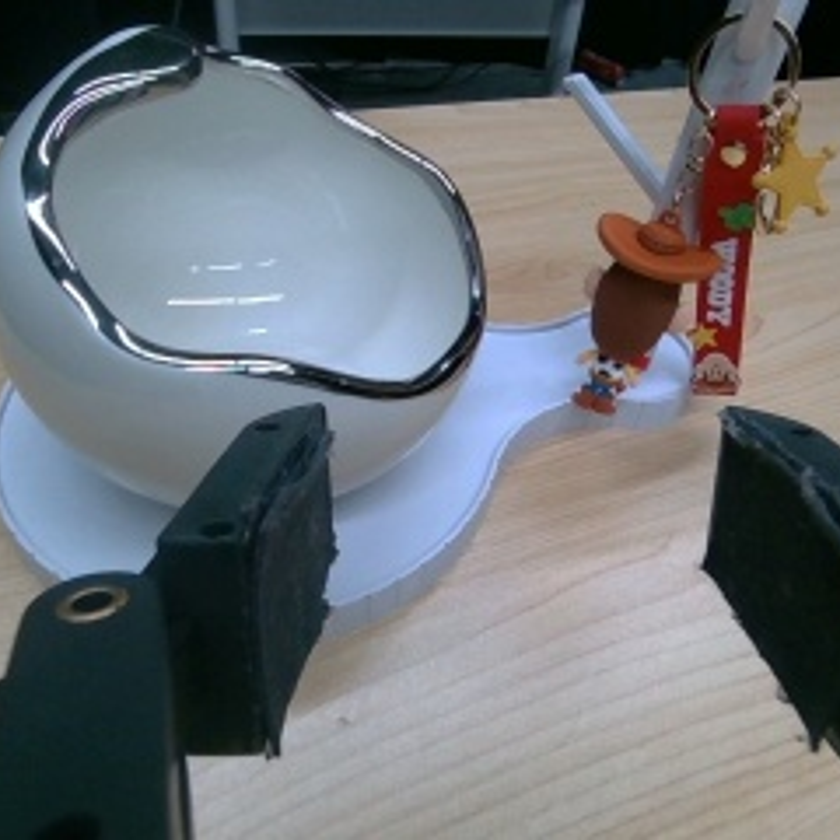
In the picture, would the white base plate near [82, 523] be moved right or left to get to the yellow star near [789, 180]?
right
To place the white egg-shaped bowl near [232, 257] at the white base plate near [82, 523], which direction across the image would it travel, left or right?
left
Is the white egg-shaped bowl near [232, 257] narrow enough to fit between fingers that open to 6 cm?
no
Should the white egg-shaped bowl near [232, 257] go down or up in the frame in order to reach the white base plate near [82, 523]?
down
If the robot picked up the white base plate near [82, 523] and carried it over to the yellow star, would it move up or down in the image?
up
